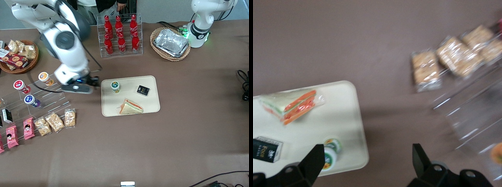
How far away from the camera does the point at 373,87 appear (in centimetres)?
44.0

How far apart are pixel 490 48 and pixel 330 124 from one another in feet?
1.607

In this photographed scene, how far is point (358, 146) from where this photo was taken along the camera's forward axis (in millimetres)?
449

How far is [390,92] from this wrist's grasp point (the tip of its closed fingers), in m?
0.297

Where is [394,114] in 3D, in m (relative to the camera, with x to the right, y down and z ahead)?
(0.045, 0.062, 0.449)

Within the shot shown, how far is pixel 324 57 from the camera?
0.427 m

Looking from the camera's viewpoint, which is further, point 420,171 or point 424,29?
point 424,29

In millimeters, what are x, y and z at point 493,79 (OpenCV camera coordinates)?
(349, -44, 452)

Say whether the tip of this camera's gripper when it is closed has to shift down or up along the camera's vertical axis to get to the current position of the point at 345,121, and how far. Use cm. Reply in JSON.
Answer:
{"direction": "down", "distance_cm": 2.8}

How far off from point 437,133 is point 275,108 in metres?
0.439

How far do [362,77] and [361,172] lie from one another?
0.291 metres

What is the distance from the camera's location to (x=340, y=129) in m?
0.443

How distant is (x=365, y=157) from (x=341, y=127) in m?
0.116

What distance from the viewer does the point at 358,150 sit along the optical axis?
1.477 ft

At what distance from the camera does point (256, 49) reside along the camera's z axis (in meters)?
0.415

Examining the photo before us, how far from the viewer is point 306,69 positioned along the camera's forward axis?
427 mm

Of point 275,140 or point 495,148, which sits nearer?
point 275,140

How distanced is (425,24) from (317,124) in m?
0.431

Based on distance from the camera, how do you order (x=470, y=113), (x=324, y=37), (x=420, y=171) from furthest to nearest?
(x=470, y=113), (x=324, y=37), (x=420, y=171)

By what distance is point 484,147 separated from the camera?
47.0cm

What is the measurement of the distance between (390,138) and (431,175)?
1.235ft

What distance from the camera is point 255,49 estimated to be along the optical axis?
0.415 metres

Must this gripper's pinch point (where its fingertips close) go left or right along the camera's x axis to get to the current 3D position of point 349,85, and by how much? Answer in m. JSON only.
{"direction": "left", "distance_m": 0.076}

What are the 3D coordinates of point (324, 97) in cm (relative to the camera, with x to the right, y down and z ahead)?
(-15.9, 1.0, 43.4)

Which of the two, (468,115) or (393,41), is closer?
(393,41)

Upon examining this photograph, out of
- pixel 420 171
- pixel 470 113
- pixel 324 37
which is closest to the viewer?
pixel 420 171

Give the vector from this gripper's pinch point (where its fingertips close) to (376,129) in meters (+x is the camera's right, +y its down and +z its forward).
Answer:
(0.003, 0.055, 0.296)
